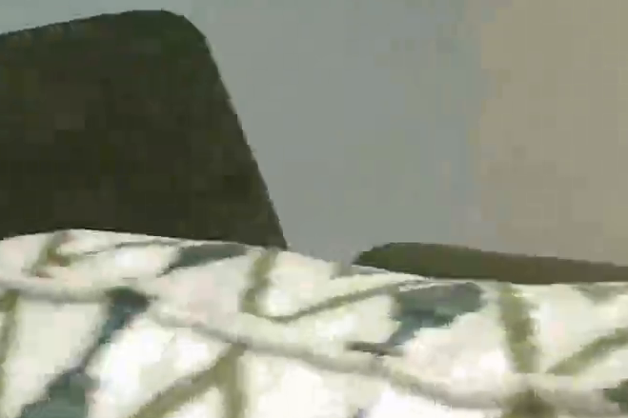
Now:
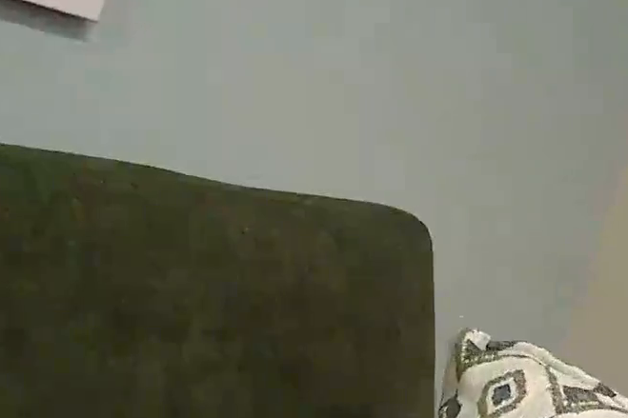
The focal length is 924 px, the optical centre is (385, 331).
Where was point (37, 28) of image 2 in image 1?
out of view
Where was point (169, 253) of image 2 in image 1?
out of view
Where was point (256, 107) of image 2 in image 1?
out of view
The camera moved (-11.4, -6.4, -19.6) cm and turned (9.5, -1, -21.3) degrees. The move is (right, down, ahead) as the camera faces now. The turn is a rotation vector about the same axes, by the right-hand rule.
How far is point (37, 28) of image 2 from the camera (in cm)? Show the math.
Match in image 1: out of view, so can't triangulate
Depth by eye ≈ 92.7 cm
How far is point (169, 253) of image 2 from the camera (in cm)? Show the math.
Match in image 1: out of view, so can't triangulate
Depth by eye ≈ 71.5 cm
